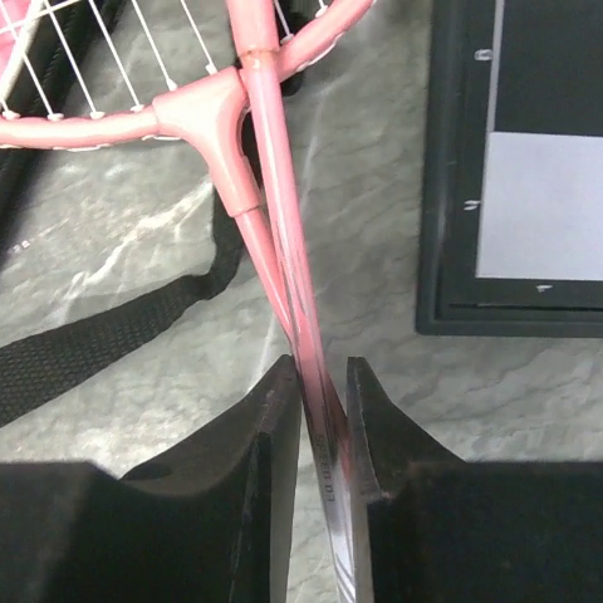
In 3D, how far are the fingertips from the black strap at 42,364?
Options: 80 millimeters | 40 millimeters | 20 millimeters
80 millimeters
